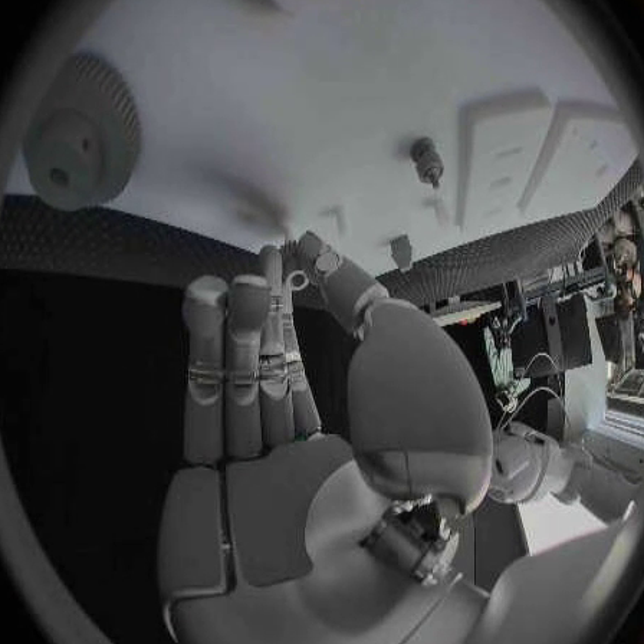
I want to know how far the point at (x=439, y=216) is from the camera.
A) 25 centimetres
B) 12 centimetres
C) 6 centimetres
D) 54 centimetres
B
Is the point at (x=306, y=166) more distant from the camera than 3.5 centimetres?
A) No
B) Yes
B
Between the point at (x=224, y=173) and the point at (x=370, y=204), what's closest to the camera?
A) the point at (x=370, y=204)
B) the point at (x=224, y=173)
B
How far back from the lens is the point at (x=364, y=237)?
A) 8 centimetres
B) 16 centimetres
B
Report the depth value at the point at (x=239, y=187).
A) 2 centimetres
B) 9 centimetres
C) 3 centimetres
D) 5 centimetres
B
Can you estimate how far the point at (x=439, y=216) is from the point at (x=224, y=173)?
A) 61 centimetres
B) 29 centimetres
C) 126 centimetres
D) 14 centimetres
D
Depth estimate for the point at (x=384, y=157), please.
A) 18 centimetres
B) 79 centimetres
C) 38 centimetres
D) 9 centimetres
D
